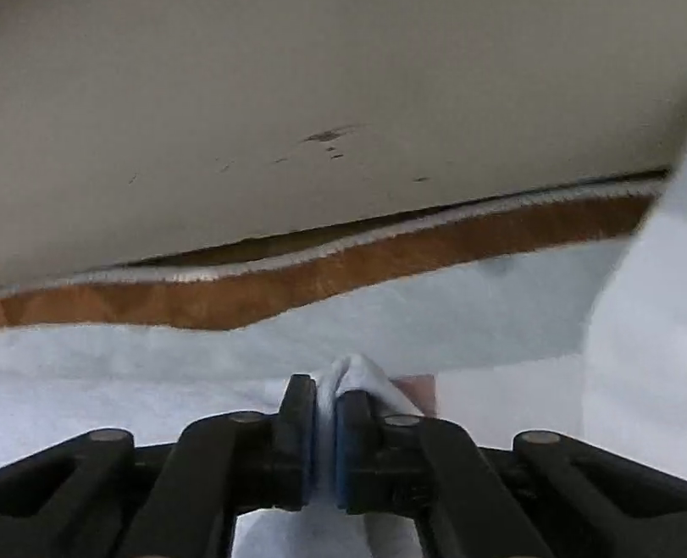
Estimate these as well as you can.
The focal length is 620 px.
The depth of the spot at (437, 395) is 17.5 cm.
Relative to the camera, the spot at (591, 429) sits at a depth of 14.8 cm.
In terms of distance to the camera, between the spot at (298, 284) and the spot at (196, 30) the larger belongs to the spot at (298, 284).
